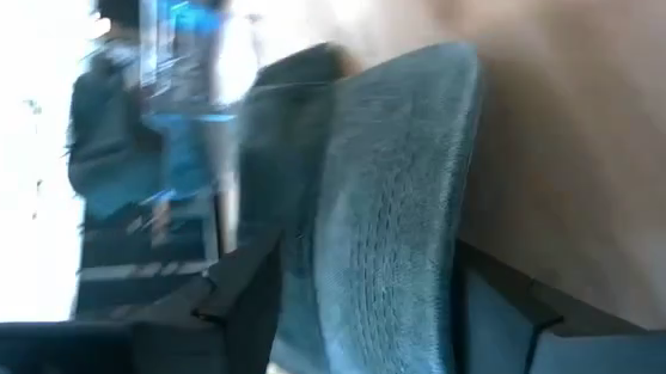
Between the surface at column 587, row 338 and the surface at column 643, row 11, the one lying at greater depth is the surface at column 643, row 11.
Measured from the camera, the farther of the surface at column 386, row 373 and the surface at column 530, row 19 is the surface at column 530, row 19.
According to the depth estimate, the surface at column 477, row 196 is 14 cm from the camera.
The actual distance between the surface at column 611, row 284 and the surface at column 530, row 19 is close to 8 cm.
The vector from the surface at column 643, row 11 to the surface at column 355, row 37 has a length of 13 cm.
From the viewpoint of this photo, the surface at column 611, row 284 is 11 cm away.
